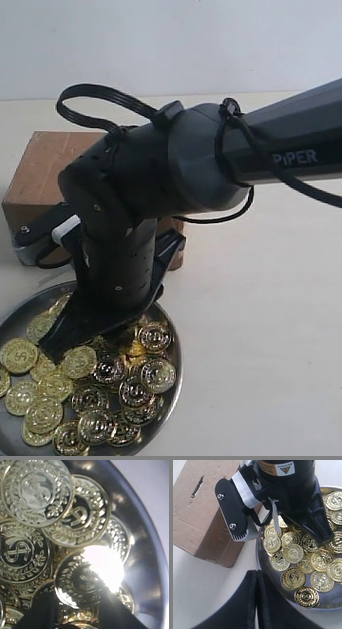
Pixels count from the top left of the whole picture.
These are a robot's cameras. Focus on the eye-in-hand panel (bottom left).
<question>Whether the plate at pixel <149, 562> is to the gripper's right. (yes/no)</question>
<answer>yes</answer>
